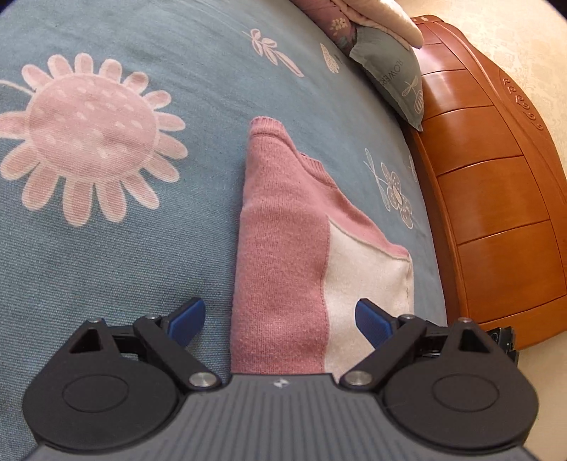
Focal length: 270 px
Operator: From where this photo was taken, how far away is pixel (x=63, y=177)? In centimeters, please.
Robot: 10.1
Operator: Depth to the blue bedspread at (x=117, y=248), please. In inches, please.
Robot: 4.8
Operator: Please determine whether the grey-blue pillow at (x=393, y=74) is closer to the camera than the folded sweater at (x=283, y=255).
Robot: No.
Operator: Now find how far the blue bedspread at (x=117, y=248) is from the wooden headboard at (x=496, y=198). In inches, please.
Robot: 38.4
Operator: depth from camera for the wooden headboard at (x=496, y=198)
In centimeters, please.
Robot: 65.2
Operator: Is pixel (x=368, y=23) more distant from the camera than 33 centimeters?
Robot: Yes.
